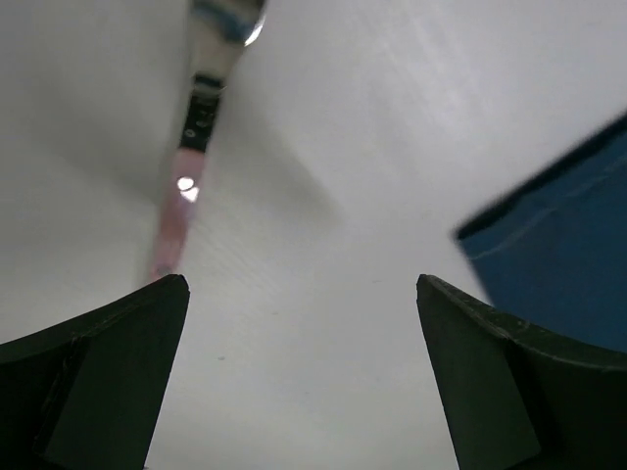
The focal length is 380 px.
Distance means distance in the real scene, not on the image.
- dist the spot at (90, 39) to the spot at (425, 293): 0.142 meters
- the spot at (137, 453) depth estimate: 0.108 meters
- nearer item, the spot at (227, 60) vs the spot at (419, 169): The spot at (227, 60)
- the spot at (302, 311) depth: 0.212 meters
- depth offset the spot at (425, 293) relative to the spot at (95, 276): -0.031 meters
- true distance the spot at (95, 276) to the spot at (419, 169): 0.155 meters
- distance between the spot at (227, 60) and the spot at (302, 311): 0.132 meters
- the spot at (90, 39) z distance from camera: 0.122 meters
